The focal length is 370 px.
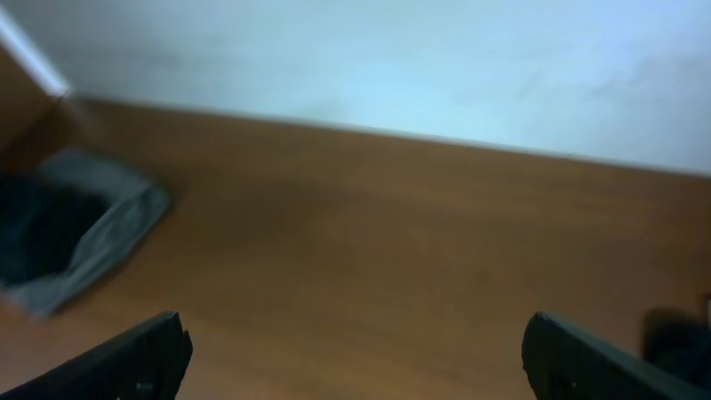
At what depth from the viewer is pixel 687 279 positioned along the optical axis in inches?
19.37

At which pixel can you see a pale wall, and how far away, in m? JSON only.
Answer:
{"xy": [368, 58], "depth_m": 0.597}

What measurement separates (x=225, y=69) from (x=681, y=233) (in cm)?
81.1

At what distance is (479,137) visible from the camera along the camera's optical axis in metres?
0.66

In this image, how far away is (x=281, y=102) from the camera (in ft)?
2.40

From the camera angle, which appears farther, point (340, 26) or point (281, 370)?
point (340, 26)

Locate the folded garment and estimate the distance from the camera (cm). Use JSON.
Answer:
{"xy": [76, 227], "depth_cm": 57.2}

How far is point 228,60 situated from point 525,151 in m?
0.57

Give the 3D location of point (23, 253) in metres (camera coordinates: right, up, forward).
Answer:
(-0.474, -0.076, 0.514)

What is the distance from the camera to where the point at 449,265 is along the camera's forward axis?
539 mm

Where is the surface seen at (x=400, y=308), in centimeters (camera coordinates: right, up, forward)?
(6.3, -15.1, 50.8)

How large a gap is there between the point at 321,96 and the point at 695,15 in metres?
0.53

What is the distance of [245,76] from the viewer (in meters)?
0.70

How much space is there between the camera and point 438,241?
0.57m

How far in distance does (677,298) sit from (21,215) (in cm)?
93.7

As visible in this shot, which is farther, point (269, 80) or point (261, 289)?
point (269, 80)

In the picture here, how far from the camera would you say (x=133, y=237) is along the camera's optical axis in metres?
0.61

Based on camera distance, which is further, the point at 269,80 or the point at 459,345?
the point at 269,80

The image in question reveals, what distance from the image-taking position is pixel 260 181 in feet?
2.23
